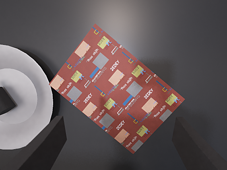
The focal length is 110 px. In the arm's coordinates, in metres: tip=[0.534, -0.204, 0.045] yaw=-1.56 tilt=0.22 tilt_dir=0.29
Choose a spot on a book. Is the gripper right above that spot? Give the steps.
Book: pixel (115, 90)
Where the gripper would land: (123, 98)
Error right in the image ≈ -0.011 m
Error up in the image ≈ 0.013 m
Image right, in the arm's axes = (cos(yaw), sin(yaw)) = (cos(-1.56), sin(-1.56)) = (0.011, -1.000)
Image up, in the arm's axes = (-sin(yaw), cos(yaw)) = (1.000, 0.011)
Move = error right × image right + error up × image up = -0.011 × (0.011, -1.000) + 0.013 × (1.000, 0.011) = (0.013, 0.011) m
New position = tip + move = (0.534, -0.204) + (0.013, 0.011) = (0.547, -0.193) m
Distance to move = √(0.013² + 0.011²) = 0.017 m
Lined up (within 0.02 m)? 0.017 < 0.02, so yes
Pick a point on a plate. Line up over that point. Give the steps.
Plate: pixel (24, 95)
Where the gripper would land: (123, 98)
Error right in the image ≈ -0.181 m
Error up in the image ≈ -0.008 m, after correcting for the viewing angle (in raw pixels, the point is above the landing spot)
Image right, in the arm's axes = (cos(yaw), sin(yaw)) = (cos(-1.56), sin(-1.56)) = (0.011, -1.000)
Image up, in the arm's axes = (-sin(yaw), cos(yaw)) = (1.000, 0.011)
Move = error right × image right + error up × image up = -0.181 × (0.011, -1.000) + (-0.008) × (1.000, 0.011) = (-0.010, 0.181) m
New position = tip + move = (0.534, -0.204) + (-0.010, 0.181) = (0.524, -0.023) m
Distance to move = √((-0.010)² + 0.181²) = 0.181 m
Lined up before the move (within 0.02 m)? 0.181 ≥ 0.02, so no
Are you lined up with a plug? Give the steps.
Plug: pixel (1, 101)
Where the gripper would land: (123, 98)
Error right in the image ≈ -0.205 m
Error up in the image ≈ -0.014 m
Image right, in the arm's axes = (cos(yaw), sin(yaw)) = (cos(-1.56), sin(-1.56)) = (0.011, -1.000)
Image up, in the arm's axes = (-sin(yaw), cos(yaw)) = (1.000, 0.011)
Move = error right × image right + error up × image up = -0.205 × (0.011, -1.000) + (-0.014) × (1.000, 0.011) = (-0.016, 0.205) m
New position = tip + move = (0.534, -0.204) + (-0.016, 0.205) = (0.518, 0.001) m
Distance to move = √((-0.016)² + 0.205²) = 0.206 m
Lined up (within 0.02 m)? 0.206 ≥ 0.02, so no
